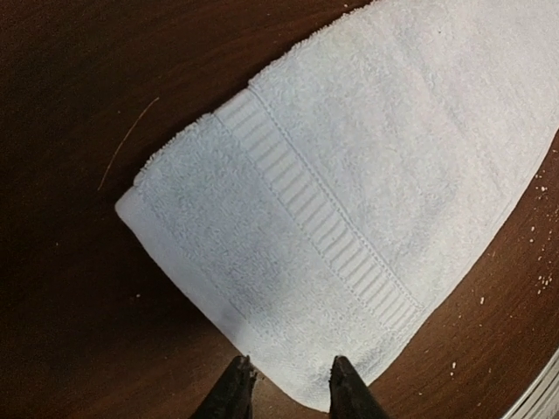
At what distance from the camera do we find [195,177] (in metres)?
0.127

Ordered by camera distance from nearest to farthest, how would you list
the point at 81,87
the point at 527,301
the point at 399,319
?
the point at 81,87, the point at 399,319, the point at 527,301

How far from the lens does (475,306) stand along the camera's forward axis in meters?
0.171

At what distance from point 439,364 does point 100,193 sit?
9.04 inches

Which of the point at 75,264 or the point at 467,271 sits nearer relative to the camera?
the point at 75,264

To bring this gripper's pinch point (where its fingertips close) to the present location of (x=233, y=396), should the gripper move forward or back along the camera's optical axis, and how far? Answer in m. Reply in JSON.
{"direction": "back", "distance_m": 0.026}

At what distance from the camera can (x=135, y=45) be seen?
125 mm

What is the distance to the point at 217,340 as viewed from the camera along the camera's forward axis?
13.7cm

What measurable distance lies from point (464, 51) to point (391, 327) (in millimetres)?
199

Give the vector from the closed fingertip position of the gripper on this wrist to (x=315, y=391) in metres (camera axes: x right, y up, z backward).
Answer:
(0.015, -0.043, -0.050)

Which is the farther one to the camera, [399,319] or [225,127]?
[399,319]

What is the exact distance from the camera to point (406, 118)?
0.503 ft

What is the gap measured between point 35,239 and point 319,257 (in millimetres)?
152

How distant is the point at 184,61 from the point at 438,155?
153 mm

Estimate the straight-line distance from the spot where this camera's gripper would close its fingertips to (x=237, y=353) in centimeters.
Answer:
5.5

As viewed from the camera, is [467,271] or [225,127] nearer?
[225,127]

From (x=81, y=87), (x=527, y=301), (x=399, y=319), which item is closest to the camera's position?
(x=81, y=87)

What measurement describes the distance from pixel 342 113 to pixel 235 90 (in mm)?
57

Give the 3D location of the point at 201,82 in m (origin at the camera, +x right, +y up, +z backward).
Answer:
(-0.043, 0.069, -0.134)

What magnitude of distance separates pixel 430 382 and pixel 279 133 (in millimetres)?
187

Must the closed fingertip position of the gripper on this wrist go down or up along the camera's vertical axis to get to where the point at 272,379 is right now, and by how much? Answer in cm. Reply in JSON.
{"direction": "down", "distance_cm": 3.2}

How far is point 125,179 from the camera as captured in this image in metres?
0.127

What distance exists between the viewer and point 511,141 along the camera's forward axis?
0.572ft

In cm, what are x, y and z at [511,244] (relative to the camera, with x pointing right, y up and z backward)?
(17.1, -2.0, -17.8)

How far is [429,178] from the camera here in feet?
0.514

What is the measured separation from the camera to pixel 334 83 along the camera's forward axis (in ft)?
0.474

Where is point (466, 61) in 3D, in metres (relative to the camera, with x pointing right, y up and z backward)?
(0.132, 0.115, -0.166)
